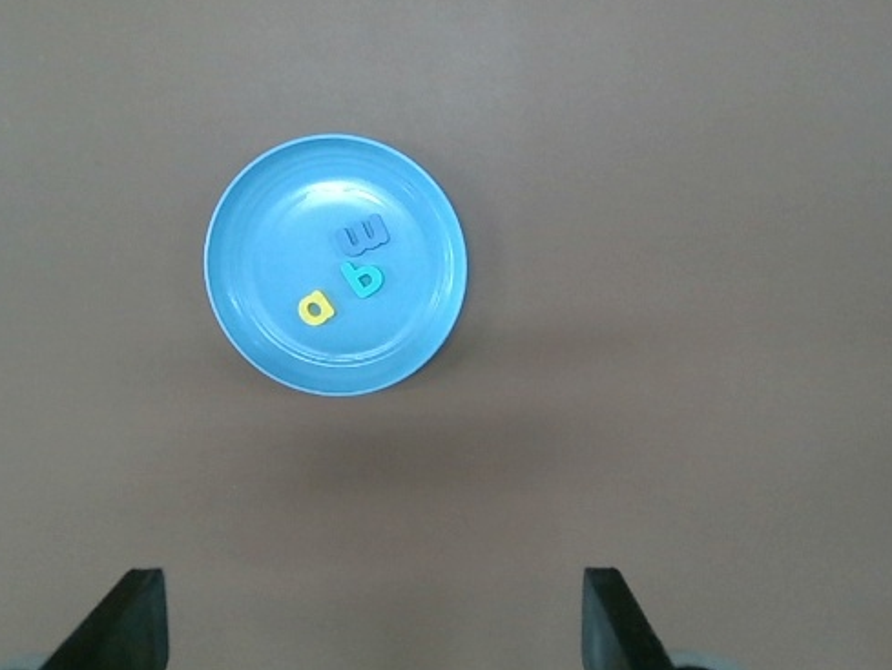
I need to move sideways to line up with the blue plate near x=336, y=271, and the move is 0.056 m to the left.
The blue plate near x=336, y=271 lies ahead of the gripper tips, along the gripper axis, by 0.392 m.
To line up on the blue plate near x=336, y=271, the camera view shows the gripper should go up.
